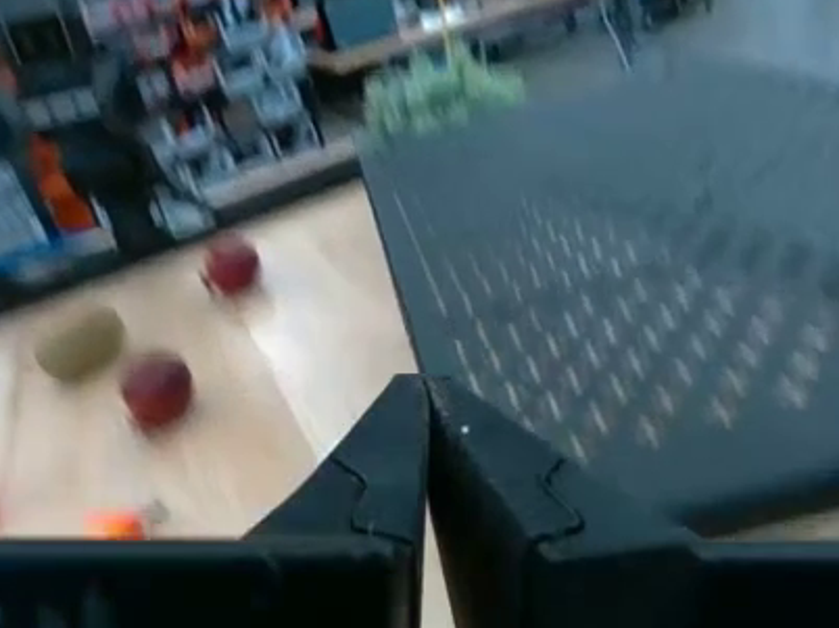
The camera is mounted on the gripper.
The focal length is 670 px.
Suppose I mirror this picture across its horizontal axis. Would the brownish-green oval toy fruit near (80, 347) then appear on the left or right? -> Left
Which edge of the photo, right or left, is the brownish-green oval toy fruit near (80, 347) farther from? -> Right
